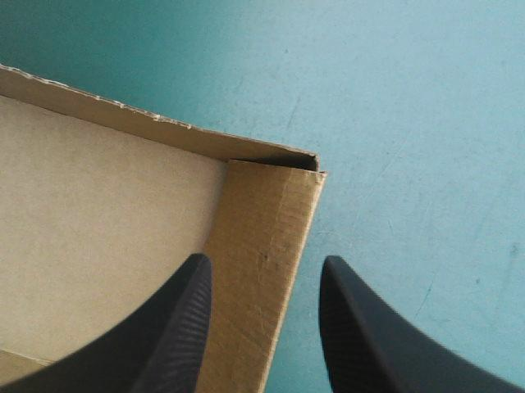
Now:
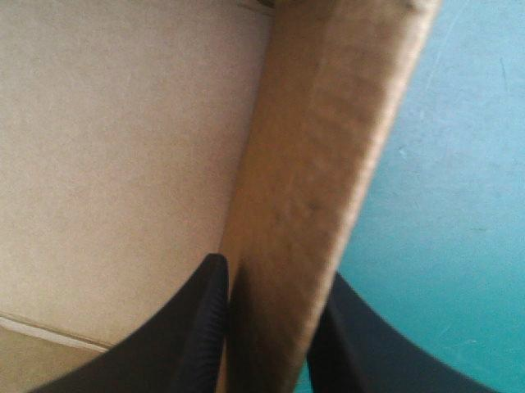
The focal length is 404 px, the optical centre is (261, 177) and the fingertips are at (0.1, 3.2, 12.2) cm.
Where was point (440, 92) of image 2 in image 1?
[359, 235]
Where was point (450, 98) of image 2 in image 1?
[365, 237]
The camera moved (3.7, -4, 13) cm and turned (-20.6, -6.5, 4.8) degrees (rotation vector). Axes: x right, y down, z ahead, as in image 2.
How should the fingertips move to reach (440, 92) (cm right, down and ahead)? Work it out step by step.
Match in image 1: (359, 235)
Lens distortion: small
Without the rotation = (359, 235) rotated by (20.6, 6.5, -4.8) degrees = (410, 76)
Parallax in x = 410 - 440 = -30 px
Pixels from centre = 410 - 261 = 149 px
Depth = (focal length · move right - pixels from centre · move ahead) / parallax = (404 · 3.7 - 149 · 13) / (-30) = (1494.8 - 1937) / (-30) = -442.2 / (-30) = 14.7 cm
Right of the camera = (x - centre x) · depth / focal length = (440 - 261) · 14.7 / 404 = 6.5 cm
Down from the camera = (y - centre y) · depth / focal length = (92 - 177) · 14.7 / 404 = -3.1 cm
Offset = (right, down, depth) - fingertips = (6.5, -3.1, 14.7) - (0.1, 3.2, 12.2) = (6.4, -6.3, 2.5) cm
Is that point where the fingertips would close? no
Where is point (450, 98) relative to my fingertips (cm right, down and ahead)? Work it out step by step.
Match in image 1: (365, 237)
Lens distortion: small
Without the rotation = (365, 237) rotated by (20.6, 6.5, -4.8) degrees = (417, 78)
Parallax in x = 417 - 450 = -33 px
Pixels from centre = 417 - 261 = 156 px
Depth = (focal length · move right - pixels from centre · move ahead) / parallax = (404 · 3.7 - 156 · 13) / (-33) = (1494.8 - 2028) / (-33) = -533.2 / (-33) = 16.2 cm
Right of the camera = (x - centre x) · depth / focal length = (450 - 261) · 16.2 / 404 = 7.6 cm
Down from the camera = (y - centre y) · depth / focal length = (98 - 177) · 16.2 / 404 = -3.2 cm
Offset = (right, down, depth) - fingertips = (7.6, -3.2, 16.2) - (0.1, 3.2, 12.2) = (7.5, -6.4, 4.0) cm
Is that point where the fingertips would close? no
